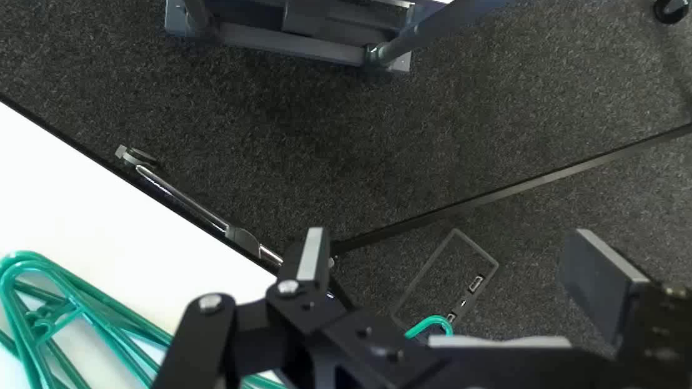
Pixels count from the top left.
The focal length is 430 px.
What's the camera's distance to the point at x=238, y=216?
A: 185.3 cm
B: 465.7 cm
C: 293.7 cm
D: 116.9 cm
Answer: D
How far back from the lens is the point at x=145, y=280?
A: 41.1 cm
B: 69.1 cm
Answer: A
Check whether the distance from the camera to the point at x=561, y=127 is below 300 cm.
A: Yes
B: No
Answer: A
